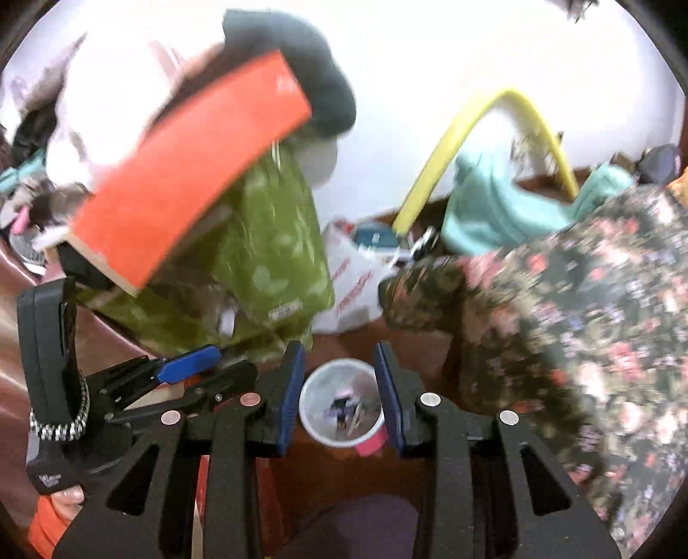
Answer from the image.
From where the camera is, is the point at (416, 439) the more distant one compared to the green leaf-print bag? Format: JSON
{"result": false}

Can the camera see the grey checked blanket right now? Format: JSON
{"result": false}

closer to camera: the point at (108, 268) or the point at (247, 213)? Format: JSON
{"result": "point at (108, 268)"}

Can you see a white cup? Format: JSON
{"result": true}

